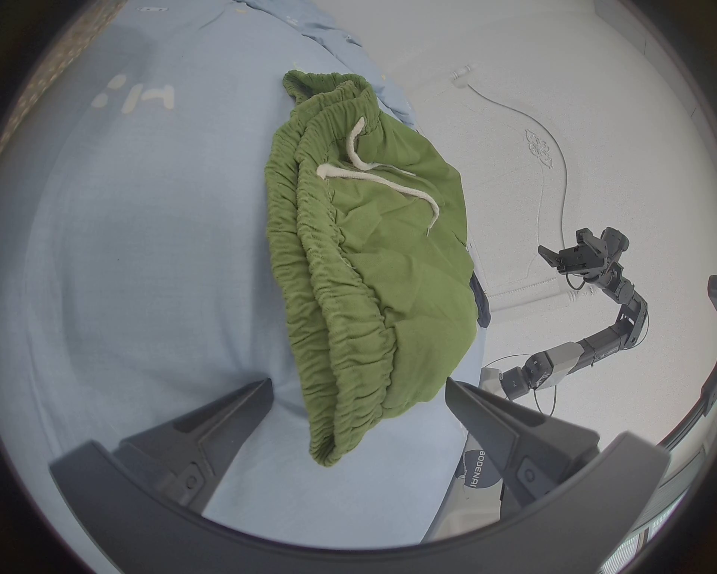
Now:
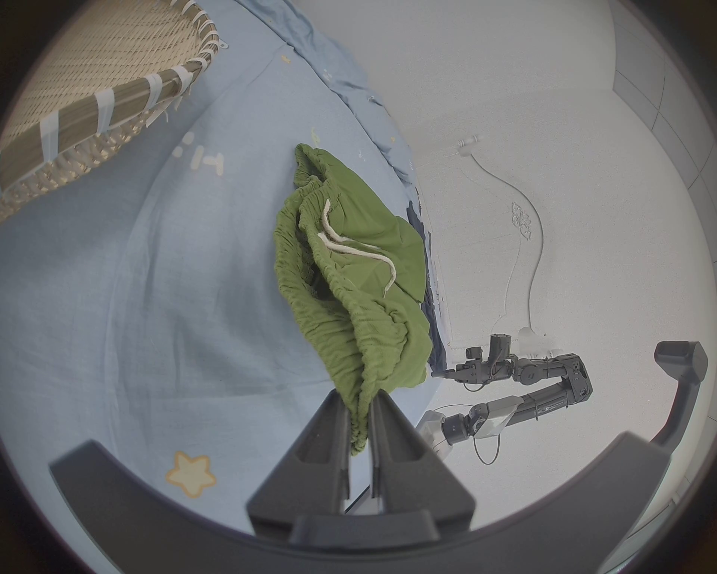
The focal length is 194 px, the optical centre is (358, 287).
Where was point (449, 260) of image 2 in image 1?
[470, 202]
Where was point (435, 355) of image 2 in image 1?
[479, 307]
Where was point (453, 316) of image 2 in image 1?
[485, 262]
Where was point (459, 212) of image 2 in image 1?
[470, 147]
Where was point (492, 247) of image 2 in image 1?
[514, 181]
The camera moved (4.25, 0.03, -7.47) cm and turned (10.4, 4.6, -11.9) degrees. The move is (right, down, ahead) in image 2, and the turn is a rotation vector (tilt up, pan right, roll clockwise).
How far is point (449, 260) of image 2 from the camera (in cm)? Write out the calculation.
In image 1: (470, 202)
Lens distortion: too large to triangulate
Estimated depth: about 100.8 cm
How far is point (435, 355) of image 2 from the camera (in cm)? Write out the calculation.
In image 1: (479, 307)
Lens distortion: too large to triangulate
Estimated depth: about 63.3 cm
